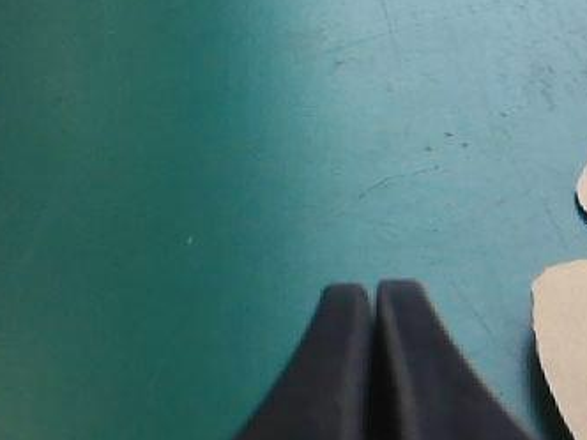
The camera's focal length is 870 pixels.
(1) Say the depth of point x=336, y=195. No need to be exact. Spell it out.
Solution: three hundred eighty-one millimetres
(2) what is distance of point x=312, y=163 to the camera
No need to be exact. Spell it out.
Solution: three hundred ninety-seven millimetres
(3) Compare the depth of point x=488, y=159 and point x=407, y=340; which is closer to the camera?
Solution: point x=407, y=340
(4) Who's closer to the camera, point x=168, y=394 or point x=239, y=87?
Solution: point x=168, y=394
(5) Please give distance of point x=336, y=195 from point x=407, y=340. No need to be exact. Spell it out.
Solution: two hundred eighty-three millimetres
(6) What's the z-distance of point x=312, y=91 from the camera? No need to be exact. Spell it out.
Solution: four hundred thirty-three millimetres
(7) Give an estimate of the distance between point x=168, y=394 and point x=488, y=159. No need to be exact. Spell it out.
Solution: one hundred sixty-nine millimetres
